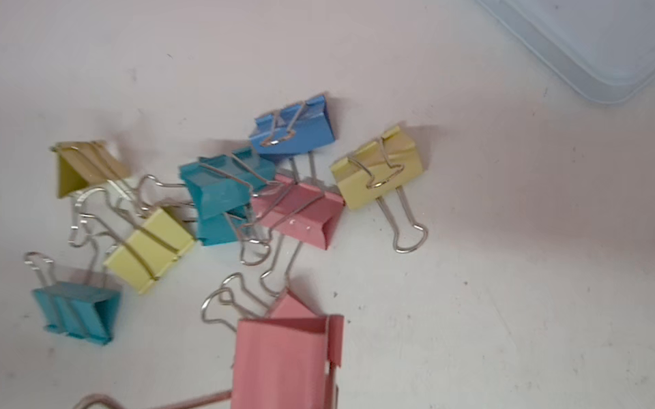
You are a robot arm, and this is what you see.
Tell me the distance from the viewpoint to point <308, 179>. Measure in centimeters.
30.5 centimeters.

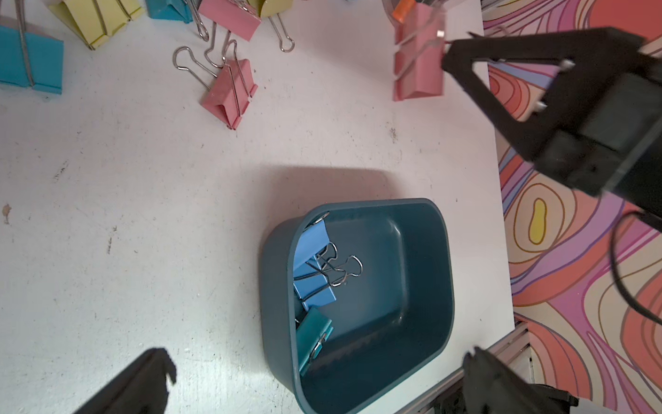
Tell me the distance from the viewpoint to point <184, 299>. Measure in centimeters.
24.2 centimeters.

